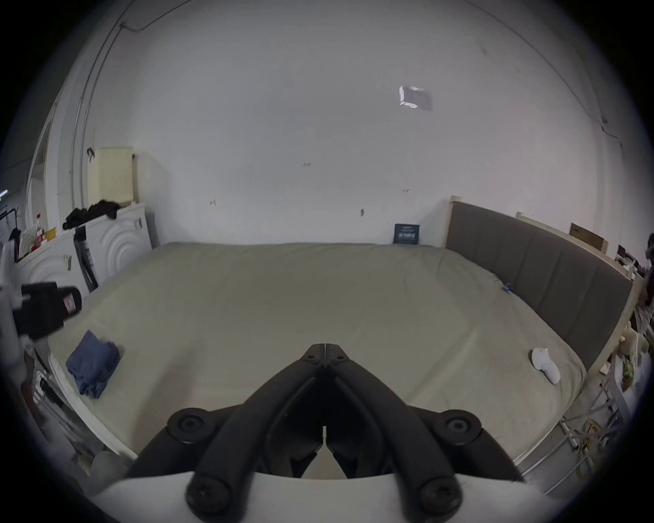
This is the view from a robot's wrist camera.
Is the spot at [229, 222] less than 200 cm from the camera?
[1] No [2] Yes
2
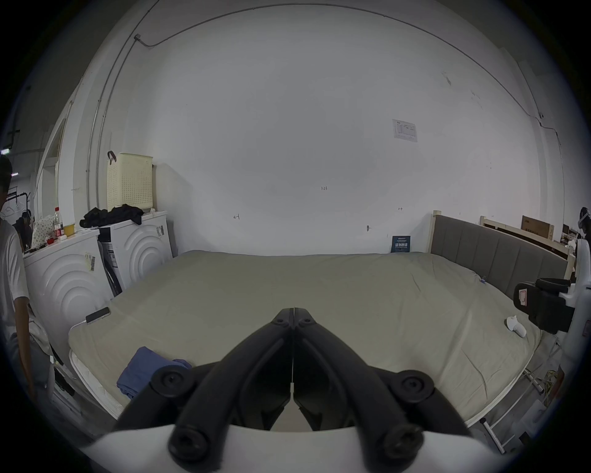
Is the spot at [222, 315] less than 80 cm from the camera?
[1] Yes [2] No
1
